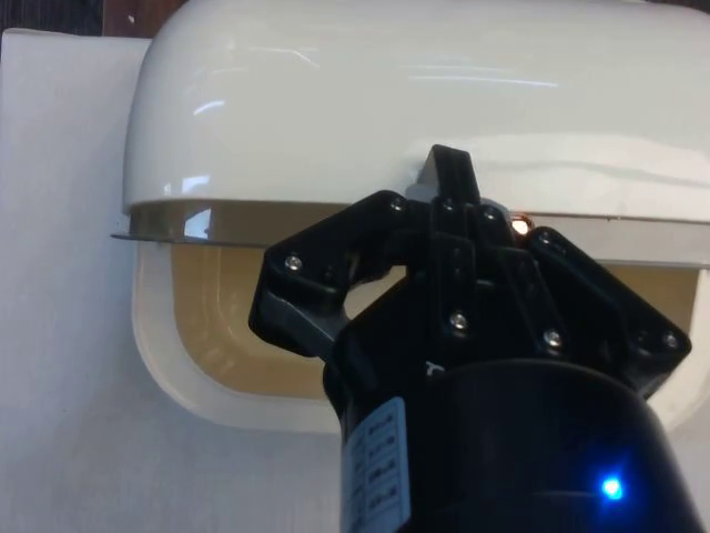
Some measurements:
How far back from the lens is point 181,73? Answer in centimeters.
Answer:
The depth is 27.6 cm.
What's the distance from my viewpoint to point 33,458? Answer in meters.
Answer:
I'd estimate 0.541 m.
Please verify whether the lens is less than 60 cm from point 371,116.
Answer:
Yes
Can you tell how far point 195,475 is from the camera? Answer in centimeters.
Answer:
Its depth is about 53.9 cm.
